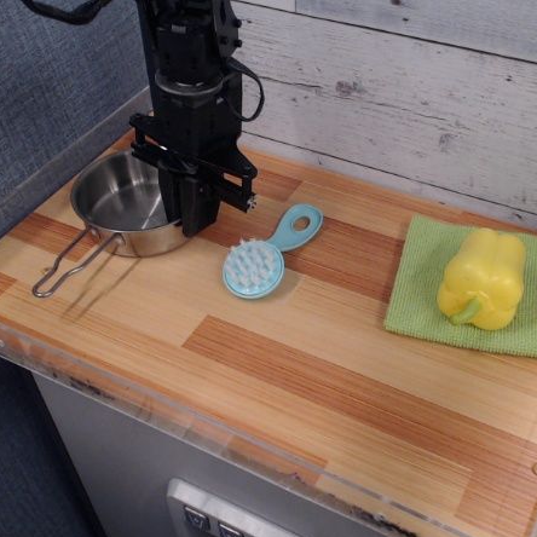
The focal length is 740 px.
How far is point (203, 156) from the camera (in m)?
0.46
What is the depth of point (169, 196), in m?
0.48
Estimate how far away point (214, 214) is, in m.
0.51
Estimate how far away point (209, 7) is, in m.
0.43
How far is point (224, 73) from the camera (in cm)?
44.7
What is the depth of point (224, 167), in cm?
44.9
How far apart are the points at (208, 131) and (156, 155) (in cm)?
5.2
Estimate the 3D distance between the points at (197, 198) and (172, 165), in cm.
3.0
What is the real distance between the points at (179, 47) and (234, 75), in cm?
4.4
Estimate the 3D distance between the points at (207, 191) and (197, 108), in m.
0.06
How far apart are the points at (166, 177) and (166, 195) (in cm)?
1.5
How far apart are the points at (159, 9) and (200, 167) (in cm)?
9.6
